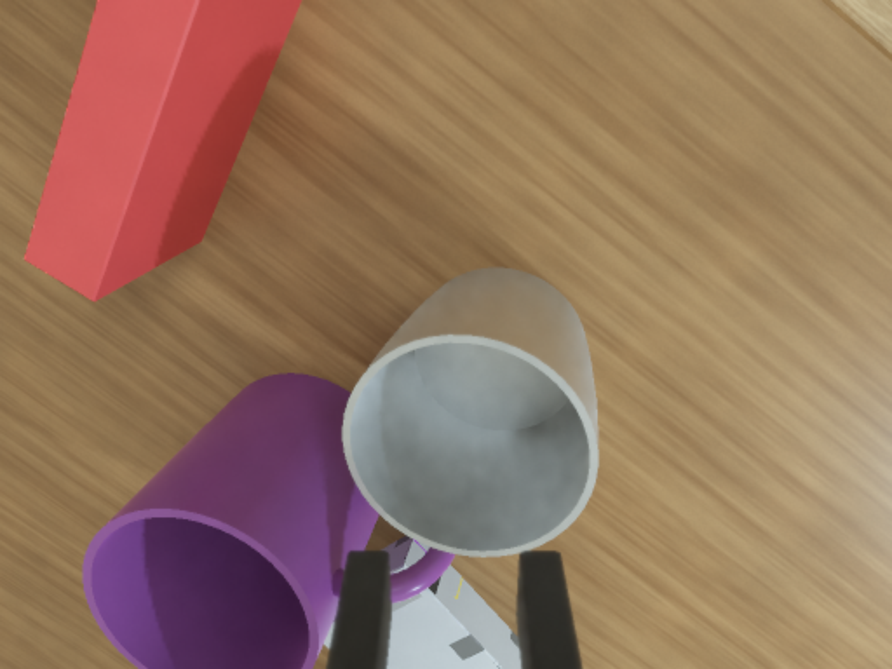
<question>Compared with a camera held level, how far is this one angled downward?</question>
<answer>About 64 deg</answer>
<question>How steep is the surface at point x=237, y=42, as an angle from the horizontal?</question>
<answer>About 90 deg</answer>
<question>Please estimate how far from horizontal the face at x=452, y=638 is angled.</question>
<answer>About 0 deg</answer>
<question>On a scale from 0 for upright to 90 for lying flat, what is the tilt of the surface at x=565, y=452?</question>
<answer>About 4 deg</answer>
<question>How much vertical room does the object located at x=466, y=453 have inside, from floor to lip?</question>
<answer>About 7.3cm</answer>
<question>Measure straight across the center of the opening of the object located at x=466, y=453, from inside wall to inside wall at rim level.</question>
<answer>About 7.9cm</answer>
